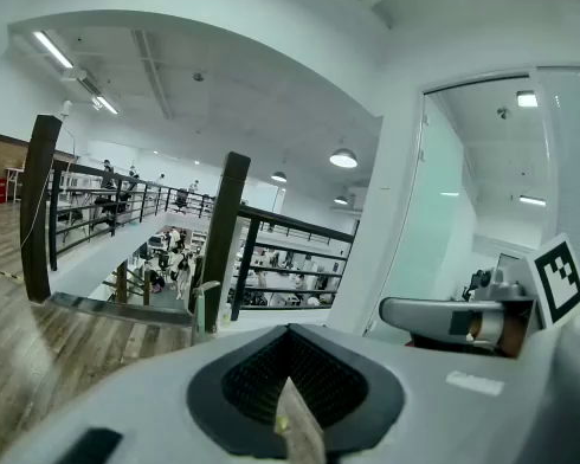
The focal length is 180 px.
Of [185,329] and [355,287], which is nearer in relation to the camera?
[185,329]

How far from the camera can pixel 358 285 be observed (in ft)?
4.573

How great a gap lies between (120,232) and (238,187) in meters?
2.669

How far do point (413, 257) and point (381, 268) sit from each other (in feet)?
1.153

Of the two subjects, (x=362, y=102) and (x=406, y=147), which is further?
(x=362, y=102)

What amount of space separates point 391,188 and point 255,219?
3.530ft

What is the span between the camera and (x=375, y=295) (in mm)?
1246

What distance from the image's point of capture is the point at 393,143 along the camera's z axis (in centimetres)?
132.7

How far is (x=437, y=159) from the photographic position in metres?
1.266

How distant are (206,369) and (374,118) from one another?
2.132 meters

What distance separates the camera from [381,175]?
1397 millimetres

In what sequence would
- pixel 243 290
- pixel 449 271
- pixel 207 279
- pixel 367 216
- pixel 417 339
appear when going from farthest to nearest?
pixel 449 271
pixel 367 216
pixel 243 290
pixel 207 279
pixel 417 339

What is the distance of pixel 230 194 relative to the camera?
41.81 inches

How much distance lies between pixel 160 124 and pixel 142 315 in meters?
6.422

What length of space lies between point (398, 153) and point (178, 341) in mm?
2174

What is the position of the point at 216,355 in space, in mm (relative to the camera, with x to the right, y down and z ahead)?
(-36, 60, 71)

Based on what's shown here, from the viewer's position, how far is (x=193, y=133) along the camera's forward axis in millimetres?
5185

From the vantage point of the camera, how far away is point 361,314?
1.293 meters

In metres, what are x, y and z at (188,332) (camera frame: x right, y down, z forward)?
(-0.744, 0.734, 1.088)

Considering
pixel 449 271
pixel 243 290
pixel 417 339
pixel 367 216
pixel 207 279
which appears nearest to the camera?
pixel 417 339

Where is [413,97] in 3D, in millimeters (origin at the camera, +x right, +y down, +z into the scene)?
(1071, -1172, 1169)

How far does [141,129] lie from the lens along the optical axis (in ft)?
14.518
